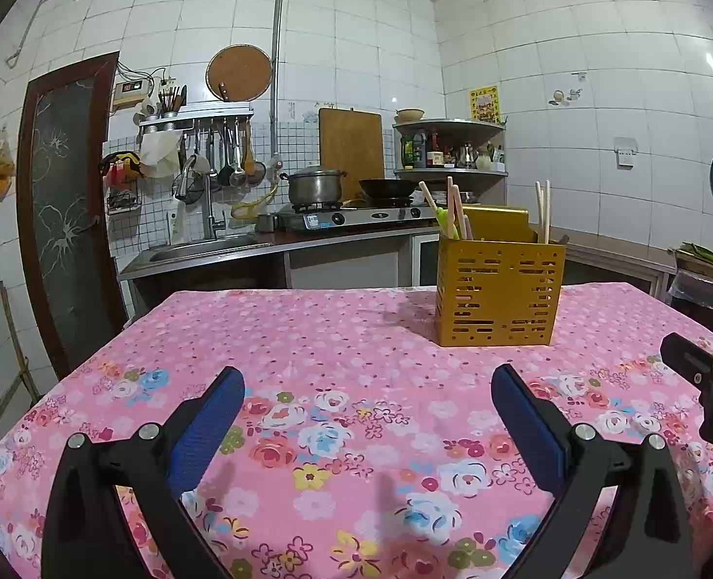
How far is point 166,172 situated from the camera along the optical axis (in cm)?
110.9

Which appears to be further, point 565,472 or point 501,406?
point 501,406

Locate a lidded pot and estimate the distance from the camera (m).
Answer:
(315, 186), 1.249 m

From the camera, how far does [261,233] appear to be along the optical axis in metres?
1.39

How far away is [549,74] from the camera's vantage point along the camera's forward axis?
1188mm

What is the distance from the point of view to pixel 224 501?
0.489 ft

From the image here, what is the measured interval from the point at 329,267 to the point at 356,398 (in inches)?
39.06

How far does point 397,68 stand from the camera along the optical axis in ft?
5.53

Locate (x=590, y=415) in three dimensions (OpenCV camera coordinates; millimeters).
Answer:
(212, 117, 195)

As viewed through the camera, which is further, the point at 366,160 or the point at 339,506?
the point at 366,160

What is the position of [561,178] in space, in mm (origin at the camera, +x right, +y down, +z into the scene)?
(1200, -652, 1378)

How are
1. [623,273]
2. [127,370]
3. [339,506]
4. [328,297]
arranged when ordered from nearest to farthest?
[339,506] < [127,370] < [328,297] < [623,273]

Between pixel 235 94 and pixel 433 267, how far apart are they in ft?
4.58

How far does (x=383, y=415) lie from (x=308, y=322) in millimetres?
210

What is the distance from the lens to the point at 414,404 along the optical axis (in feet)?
0.82

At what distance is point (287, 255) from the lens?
1073 millimetres

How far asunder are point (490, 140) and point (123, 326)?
8.014 feet

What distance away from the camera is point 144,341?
0.35 meters
